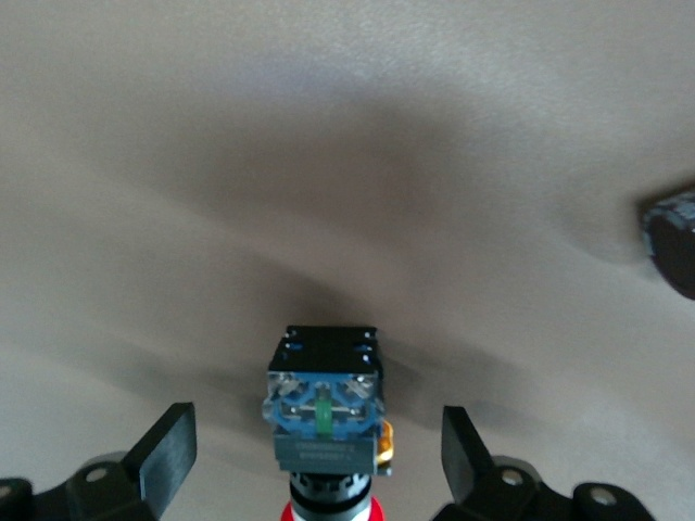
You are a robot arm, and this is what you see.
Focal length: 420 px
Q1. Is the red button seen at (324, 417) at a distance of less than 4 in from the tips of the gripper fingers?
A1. yes

